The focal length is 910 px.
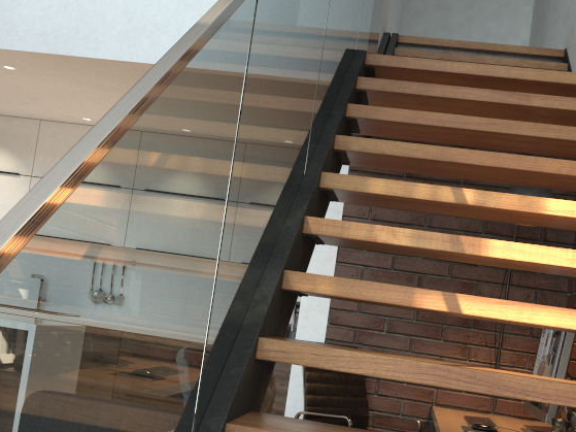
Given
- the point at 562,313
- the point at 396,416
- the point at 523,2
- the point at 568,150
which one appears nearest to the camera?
the point at 562,313

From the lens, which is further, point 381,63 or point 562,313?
point 381,63

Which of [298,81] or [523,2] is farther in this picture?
[523,2]

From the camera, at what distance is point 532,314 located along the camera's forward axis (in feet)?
7.43

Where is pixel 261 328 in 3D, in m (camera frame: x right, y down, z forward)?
(-0.06, 0.26, 2.12)

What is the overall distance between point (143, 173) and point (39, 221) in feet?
1.14

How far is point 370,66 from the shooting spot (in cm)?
398

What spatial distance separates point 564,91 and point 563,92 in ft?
0.07

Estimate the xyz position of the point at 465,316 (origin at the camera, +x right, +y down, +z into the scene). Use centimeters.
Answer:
(46, 26, 241)

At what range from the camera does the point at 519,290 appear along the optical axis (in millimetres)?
4762

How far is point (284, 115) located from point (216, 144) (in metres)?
0.72

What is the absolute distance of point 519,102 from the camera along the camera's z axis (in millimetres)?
3594

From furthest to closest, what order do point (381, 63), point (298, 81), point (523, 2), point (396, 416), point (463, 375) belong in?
point (523, 2) > point (396, 416) > point (381, 63) > point (298, 81) > point (463, 375)

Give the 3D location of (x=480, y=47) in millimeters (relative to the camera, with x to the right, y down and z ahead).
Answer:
(1284, -1119, 6188)

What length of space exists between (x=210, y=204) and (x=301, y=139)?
1.06 metres

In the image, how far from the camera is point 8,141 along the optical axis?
24.5 ft

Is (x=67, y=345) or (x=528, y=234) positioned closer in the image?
(x=67, y=345)

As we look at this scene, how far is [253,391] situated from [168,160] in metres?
0.92

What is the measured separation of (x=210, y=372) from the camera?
183cm

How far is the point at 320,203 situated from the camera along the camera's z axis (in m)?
3.00

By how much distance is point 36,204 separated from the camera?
906 millimetres

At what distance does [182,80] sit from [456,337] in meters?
3.65

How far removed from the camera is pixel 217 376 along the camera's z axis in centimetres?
191
